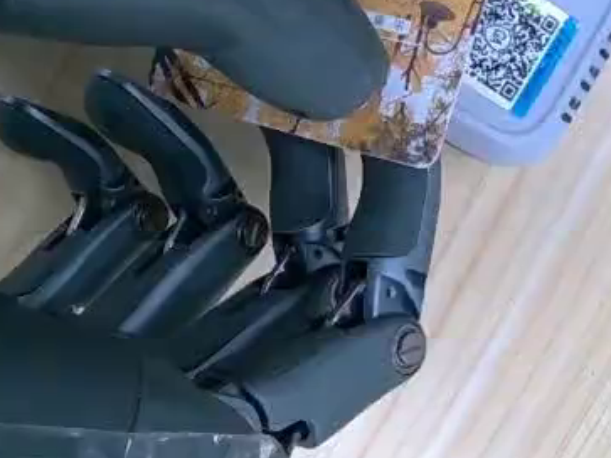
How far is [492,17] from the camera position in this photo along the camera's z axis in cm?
15.1

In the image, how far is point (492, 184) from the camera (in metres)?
0.172

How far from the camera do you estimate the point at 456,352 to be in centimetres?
18.2

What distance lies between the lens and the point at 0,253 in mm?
175

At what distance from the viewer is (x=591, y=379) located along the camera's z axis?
0.619ft

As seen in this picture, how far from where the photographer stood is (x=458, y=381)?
0.184 meters

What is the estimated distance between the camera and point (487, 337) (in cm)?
18.2

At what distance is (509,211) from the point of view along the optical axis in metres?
0.174

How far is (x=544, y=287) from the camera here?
180 mm

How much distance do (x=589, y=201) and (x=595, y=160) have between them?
1.0cm

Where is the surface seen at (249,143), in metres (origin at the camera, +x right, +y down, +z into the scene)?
(-0.013, -0.020, 0.170)

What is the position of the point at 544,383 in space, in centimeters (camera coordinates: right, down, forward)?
(6.2, 4.0, 18.7)

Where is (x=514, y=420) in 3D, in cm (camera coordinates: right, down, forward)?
(5.5, 5.0, 18.9)
